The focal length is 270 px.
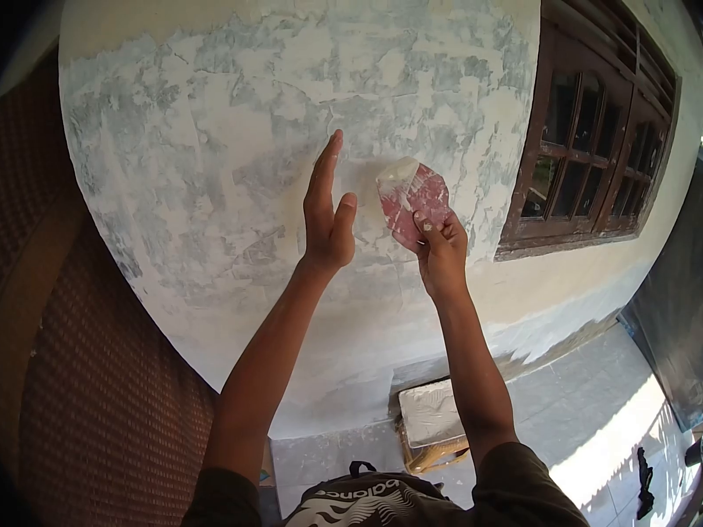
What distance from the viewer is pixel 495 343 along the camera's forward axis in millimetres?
983

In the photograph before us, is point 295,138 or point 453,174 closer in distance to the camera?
point 295,138

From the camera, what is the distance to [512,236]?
0.65 metres

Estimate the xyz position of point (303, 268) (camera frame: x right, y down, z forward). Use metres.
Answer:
(-0.058, 0.006, 0.322)

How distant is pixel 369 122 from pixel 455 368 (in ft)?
1.30

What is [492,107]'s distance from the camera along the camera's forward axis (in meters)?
0.38

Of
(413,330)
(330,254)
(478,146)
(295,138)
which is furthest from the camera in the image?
(413,330)

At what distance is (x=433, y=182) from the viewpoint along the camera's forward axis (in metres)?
0.35

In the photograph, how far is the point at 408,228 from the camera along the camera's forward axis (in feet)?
1.16

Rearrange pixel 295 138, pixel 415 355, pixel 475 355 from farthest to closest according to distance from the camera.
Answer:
pixel 415 355
pixel 295 138
pixel 475 355

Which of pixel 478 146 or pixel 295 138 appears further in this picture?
pixel 478 146

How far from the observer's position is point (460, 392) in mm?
340

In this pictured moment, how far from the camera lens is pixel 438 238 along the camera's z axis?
325mm

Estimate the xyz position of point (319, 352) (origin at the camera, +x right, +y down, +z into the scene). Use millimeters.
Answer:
(-99, 265, 770)

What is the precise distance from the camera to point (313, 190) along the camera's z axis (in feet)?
0.96

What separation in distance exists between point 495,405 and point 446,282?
7.85 inches

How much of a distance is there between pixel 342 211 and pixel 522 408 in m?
1.83

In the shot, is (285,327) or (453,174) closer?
(285,327)

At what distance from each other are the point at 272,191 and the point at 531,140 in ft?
1.86

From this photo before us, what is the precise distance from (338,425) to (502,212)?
52.23 inches

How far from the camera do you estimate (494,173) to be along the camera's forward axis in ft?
1.57

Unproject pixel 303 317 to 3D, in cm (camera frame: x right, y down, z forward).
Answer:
(-5.9, 6.5, 32.2)

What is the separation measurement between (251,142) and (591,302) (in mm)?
1655
